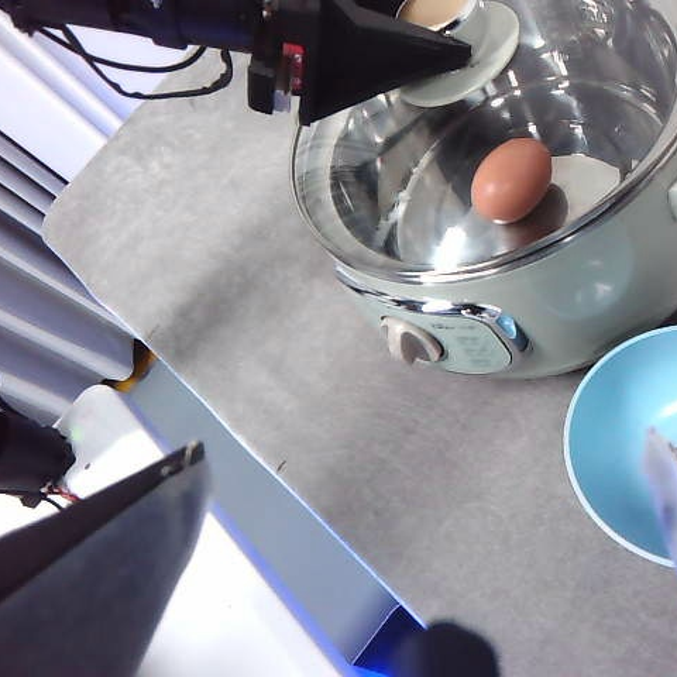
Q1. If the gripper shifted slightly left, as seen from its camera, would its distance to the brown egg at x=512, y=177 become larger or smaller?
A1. larger

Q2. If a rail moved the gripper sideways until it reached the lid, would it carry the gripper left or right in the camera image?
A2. right

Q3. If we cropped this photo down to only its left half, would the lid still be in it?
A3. no

